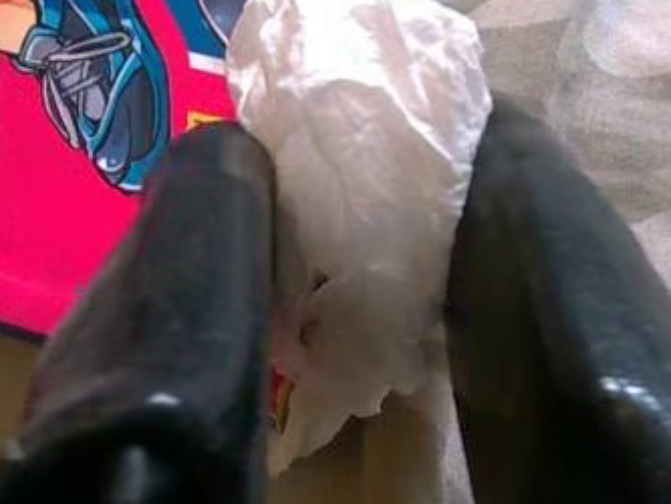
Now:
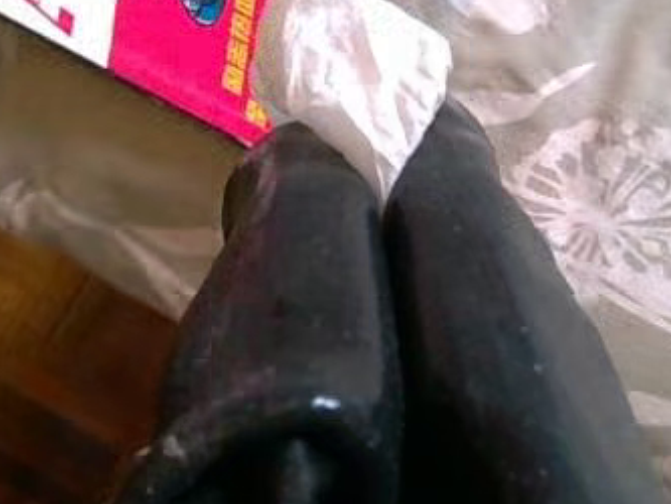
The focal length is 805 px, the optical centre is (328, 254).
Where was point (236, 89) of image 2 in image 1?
hidden
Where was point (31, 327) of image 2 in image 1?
out of view
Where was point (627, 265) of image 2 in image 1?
out of view
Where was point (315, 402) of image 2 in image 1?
moved
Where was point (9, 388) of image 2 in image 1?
out of view
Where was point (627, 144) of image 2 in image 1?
out of view
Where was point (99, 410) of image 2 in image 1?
out of view
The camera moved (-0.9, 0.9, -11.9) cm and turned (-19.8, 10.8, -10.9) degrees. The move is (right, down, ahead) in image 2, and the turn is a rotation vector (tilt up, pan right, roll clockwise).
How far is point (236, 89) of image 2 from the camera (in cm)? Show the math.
Match in image 1: hidden, so can't triangulate
Estimated depth ~ 21.7 cm
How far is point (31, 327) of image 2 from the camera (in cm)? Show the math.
Match in image 1: out of view, so can't triangulate
Estimated depth ~ 67.5 cm
